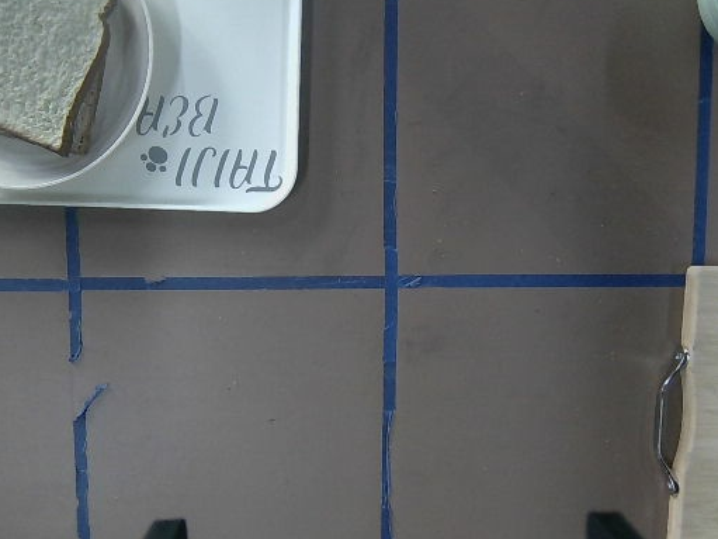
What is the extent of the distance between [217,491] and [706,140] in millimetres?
460

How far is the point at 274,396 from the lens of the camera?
50.3cm

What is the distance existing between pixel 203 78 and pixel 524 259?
0.909 ft

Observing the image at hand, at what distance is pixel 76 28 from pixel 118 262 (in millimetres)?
166

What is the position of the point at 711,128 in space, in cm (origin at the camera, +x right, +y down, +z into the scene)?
(26.3, -10.5, 50.1)

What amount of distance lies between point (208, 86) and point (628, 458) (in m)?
0.431

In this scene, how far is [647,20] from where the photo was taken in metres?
0.495

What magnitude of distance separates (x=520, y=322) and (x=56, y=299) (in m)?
0.356

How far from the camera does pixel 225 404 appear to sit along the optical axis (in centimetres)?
50.0

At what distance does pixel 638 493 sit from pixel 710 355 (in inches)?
4.78

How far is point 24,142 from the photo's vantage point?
0.486 m

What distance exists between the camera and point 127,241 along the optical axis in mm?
491

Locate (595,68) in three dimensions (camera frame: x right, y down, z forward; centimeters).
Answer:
(17.4, -14.8, 49.6)

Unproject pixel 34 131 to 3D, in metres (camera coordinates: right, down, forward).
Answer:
(-0.224, -0.095, 0.448)

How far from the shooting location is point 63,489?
1.638ft

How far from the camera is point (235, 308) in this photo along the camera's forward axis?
0.497 meters

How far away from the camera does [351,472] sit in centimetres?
51.0

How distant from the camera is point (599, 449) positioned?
515 millimetres
